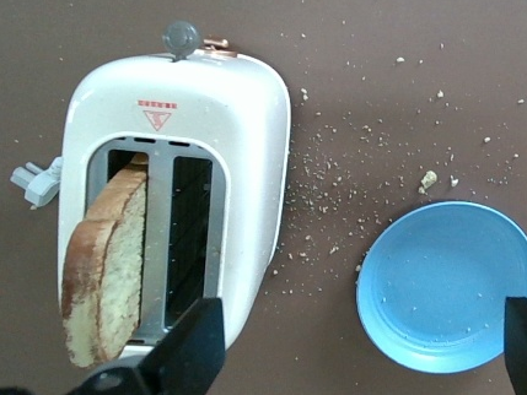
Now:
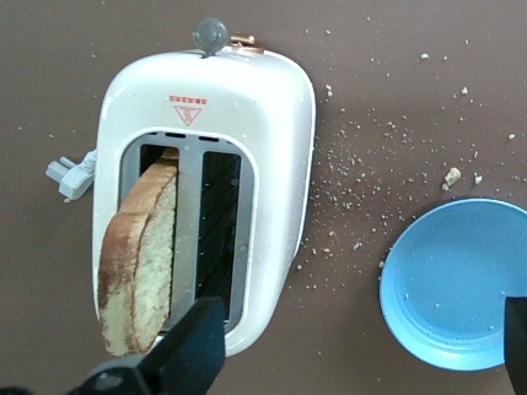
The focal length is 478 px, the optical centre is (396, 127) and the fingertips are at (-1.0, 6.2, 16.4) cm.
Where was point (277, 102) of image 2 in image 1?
[249, 106]
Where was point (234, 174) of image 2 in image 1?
[206, 179]
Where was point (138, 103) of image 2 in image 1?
[105, 108]
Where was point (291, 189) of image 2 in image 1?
[265, 194]
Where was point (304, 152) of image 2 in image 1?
[278, 156]
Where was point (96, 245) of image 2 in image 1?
[61, 254]
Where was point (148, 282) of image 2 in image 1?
[116, 290]
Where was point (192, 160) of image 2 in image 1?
[162, 165]
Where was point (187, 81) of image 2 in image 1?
[156, 85]
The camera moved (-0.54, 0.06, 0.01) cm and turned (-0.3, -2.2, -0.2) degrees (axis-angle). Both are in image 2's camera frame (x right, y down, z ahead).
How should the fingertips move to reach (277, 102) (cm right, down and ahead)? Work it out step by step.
In image 1: (249, 106)
Lens distortion: small
Corrected for the turn = (249, 106) rotated by (0.3, 2.2, 0.2) degrees = (269, 103)
Parallax in x = 269 − 277 = -8 px, too small to triangulate
Depth ≈ 32.3 cm
Right of the camera = (x − centre x) × depth ÷ focal length = (277 − 396) × 32.3 ÷ 478 = -8.0 cm
Down from the camera = (y − centre y) × depth ÷ focal length = (102 − 127) × 32.3 ÷ 478 = -1.7 cm
Offset = (right, down, depth) − fingertips = (-8.0, -1.7, 32.3) − (-1.0, 6.2, 16.4) = (-7.0, -7.9, 15.9) cm
Is that point where the fingertips would close? no
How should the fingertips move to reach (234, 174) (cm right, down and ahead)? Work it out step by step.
In image 1: (206, 179)
Lens distortion: small
Corrected for the turn = (206, 179) rotated by (0.3, 2.2, 0.2) degrees = (227, 175)
Parallax in x = 227 − 234 = -7 px, too small to triangulate
Depth ≈ 37.8 cm
Right of the camera = (x − centre x) × depth ÷ focal length = (234 − 396) × 37.8 ÷ 478 = -12.8 cm
Down from the camera = (y − centre y) × depth ÷ focal length = (174 − 127) × 37.8 ÷ 478 = 3.7 cm
Offset = (right, down, depth) − fingertips = (-12.8, 3.7, 37.8) − (-1.0, 6.2, 16.4) = (-11.8, -2.5, 21.4) cm
Is that point where the fingertips would close? no
